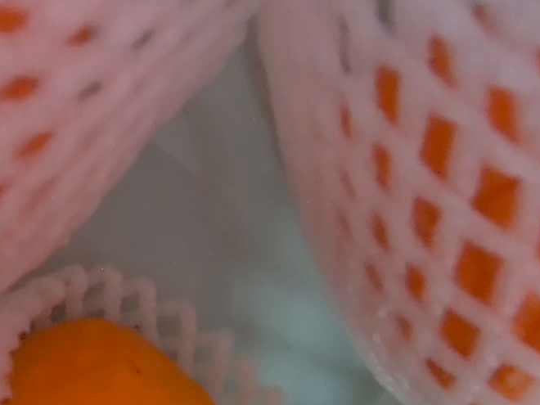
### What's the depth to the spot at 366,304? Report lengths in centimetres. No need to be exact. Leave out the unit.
10

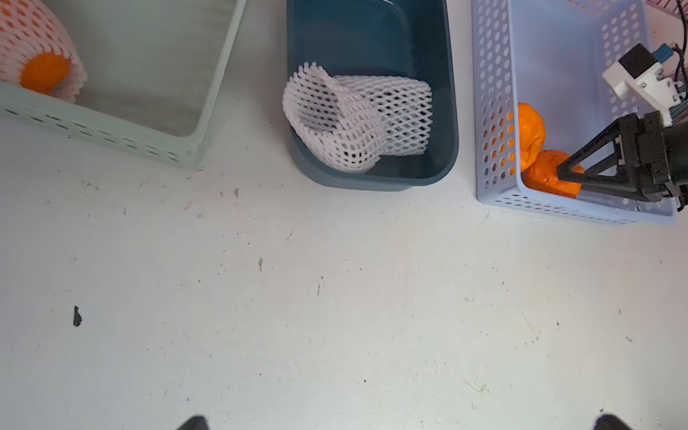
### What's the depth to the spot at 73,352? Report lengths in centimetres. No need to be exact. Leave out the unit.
31

